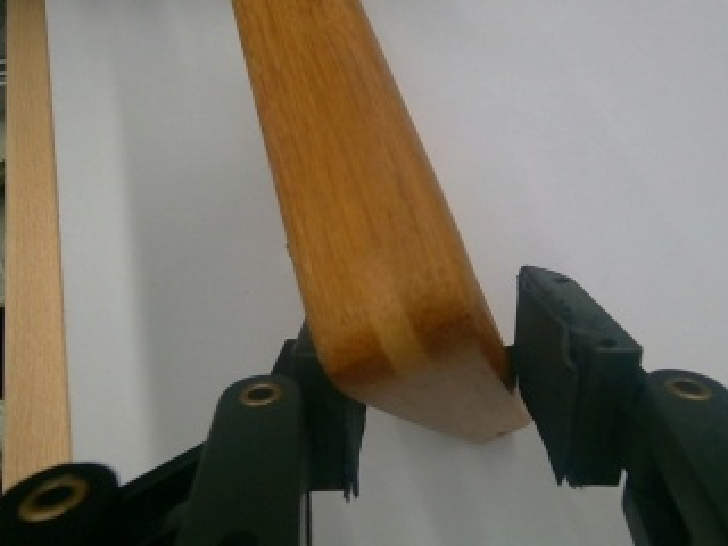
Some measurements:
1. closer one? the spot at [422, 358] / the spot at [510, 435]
The spot at [422, 358]
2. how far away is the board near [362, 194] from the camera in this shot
2.7 in
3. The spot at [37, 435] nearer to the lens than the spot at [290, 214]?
No
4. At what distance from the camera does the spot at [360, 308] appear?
2.5 in
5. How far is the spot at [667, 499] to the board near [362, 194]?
2.2 in
